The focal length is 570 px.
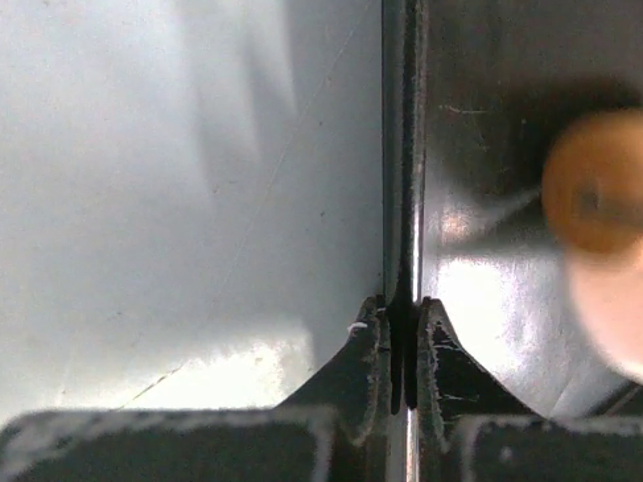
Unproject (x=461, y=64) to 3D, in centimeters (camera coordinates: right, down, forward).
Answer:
(3.4, -4.4, 13.6)

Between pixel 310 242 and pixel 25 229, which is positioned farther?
pixel 310 242

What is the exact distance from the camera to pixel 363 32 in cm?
11.9

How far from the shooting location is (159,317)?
11.8 centimetres

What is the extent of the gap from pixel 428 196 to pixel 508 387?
10.3 cm

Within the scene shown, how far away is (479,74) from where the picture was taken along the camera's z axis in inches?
5.54

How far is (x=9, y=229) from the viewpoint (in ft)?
0.322

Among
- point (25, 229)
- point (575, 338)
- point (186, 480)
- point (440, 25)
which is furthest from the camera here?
point (575, 338)

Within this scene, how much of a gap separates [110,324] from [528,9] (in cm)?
12.3

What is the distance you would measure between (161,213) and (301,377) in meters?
0.059

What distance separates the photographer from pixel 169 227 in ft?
0.369

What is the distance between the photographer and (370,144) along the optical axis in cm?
13.1

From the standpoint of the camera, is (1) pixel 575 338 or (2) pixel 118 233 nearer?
(2) pixel 118 233

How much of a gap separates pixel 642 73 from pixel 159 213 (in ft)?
0.546

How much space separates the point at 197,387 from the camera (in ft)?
0.425

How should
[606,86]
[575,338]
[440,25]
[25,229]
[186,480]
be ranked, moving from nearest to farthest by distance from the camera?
[186,480] → [25,229] → [440,25] → [606,86] → [575,338]

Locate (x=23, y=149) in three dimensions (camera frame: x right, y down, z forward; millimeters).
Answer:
(-45, -14, 95)

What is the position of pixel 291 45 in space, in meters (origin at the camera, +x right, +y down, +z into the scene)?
(-0.005, -0.038, 0.111)

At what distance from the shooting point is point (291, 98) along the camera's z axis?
116 mm

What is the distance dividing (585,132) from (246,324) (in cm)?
10.8

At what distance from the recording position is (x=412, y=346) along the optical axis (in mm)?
109

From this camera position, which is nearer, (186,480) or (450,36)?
(186,480)

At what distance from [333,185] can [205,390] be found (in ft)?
0.175
